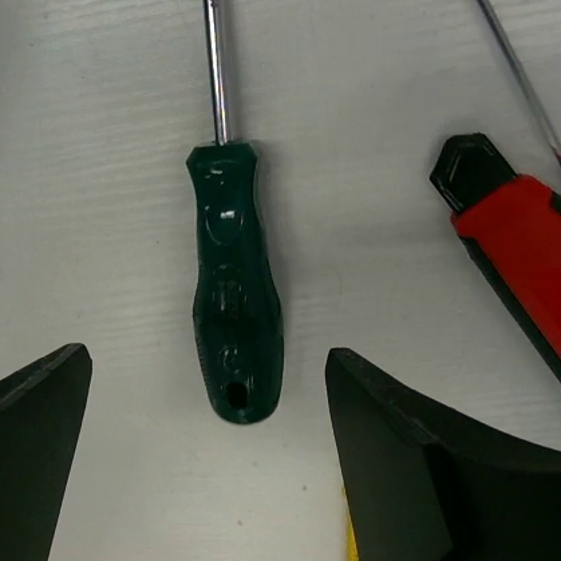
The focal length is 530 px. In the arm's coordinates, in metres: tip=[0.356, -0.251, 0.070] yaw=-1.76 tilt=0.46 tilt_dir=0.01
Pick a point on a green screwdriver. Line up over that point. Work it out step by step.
Green screwdriver: pixel (236, 305)
Where the gripper would land: (215, 324)
Offset right in the picture ≈ 0.006 m
Offset up in the picture ≈ 0.006 m
Picture right, in the arm's axes = (cos(yaw), sin(yaw)) = (cos(-1.76), sin(-1.76)) = (-0.188, -0.982)
Picture up, in the arm's axes = (-sin(yaw), cos(yaw)) = (0.982, -0.188)
Move = offset right · picture right + offset up · picture up = 0.006 · (-0.188, -0.982) + 0.006 · (0.982, -0.188) = (0.005, -0.007) m
Target = tip + move = (0.356, -0.251) + (0.005, -0.007) = (0.361, -0.258) m
Distance to move = √(0.005² + (-0.007)²) = 0.009 m
Lined up to begin with (within 0.02 m)? 0.009 < 0.02, so yes
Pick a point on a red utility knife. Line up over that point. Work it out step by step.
Red utility knife: pixel (533, 243)
Where the gripper would land: (215, 324)
Offset right in the picture ≈ 0.092 m
Offset up in the picture ≈ 0.030 m
Picture right, in the arm's axes = (cos(yaw), sin(yaw)) = (cos(-1.76), sin(-1.76)) = (-0.188, -0.982)
Picture up, in the arm's axes = (-sin(yaw), cos(yaw)) = (0.982, -0.188)
Move = offset right · picture right + offset up · picture up = 0.092 · (-0.188, -0.982) + 0.030 · (0.982, -0.188) = (0.012, -0.096) m
Target = tip + move = (0.356, -0.251) + (0.012, -0.096) = (0.368, -0.347) m
Distance to move = √(0.012² + (-0.096)²) = 0.097 m
Lined up to begin with (within 0.02 m)? 0.097 ≥ 0.02, so no
